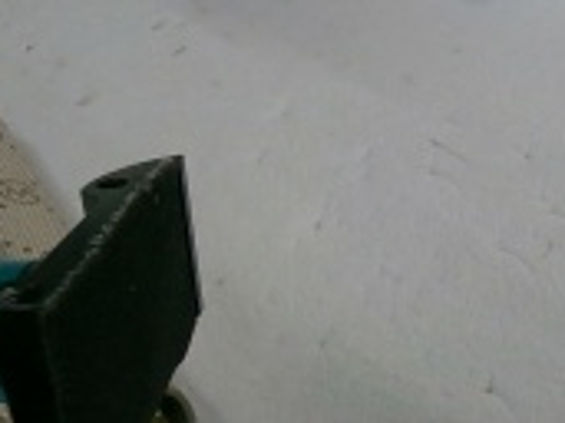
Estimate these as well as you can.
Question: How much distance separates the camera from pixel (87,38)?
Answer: 232 millimeters.

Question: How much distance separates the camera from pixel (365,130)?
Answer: 200 millimeters.

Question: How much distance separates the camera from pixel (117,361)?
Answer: 88 millimeters.

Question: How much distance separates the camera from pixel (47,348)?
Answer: 75 millimeters.

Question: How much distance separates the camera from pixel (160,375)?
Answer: 100 millimeters.

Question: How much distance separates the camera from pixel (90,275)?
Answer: 84 millimeters.

